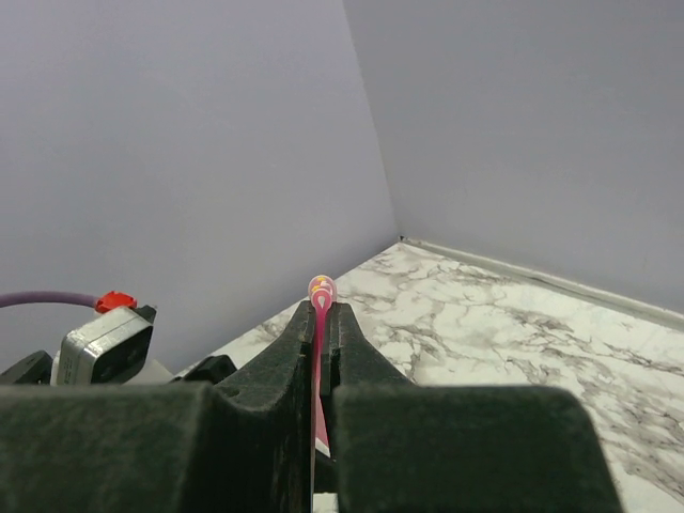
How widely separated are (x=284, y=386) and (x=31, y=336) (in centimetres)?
71.5

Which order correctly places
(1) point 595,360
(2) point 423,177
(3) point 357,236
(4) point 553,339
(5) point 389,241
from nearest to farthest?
(1) point 595,360
(4) point 553,339
(2) point 423,177
(3) point 357,236
(5) point 389,241

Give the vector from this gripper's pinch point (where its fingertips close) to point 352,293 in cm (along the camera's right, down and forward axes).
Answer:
(2.2, 4.8, 65.8)

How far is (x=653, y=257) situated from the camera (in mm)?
559

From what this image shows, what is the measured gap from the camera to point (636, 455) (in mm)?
410

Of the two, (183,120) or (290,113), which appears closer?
(183,120)

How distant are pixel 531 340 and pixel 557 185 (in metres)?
0.23

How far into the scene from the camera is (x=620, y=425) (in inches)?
17.33

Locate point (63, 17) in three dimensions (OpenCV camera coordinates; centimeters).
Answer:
(-37.3, -32.0, 55.3)

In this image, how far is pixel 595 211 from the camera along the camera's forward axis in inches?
23.42

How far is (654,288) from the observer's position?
57.7cm

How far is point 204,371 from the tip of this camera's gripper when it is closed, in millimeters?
158

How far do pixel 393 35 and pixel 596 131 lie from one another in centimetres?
38.5

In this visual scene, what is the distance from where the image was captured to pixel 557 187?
2.054 ft

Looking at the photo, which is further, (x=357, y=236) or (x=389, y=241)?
(x=389, y=241)

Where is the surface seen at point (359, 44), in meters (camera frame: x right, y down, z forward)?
(0.030, -0.416, 0.813)

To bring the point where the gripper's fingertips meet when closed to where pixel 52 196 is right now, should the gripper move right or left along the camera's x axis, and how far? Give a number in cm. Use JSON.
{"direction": "left", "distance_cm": 40.8}

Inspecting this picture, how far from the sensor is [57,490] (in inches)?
1.18

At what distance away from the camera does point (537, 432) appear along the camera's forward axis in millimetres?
33

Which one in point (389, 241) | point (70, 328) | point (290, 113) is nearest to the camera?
point (70, 328)

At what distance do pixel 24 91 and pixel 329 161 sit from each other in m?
0.49

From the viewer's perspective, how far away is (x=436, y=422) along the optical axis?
0.03 meters

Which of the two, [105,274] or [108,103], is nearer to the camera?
[108,103]

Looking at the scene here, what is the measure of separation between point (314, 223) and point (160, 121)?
1.115ft

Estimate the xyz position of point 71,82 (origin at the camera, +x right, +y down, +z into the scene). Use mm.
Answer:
(-377, -242, 574)

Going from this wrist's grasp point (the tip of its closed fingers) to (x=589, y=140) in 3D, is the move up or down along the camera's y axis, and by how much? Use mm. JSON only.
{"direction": "up", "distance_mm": 176}

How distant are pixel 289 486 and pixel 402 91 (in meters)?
0.81
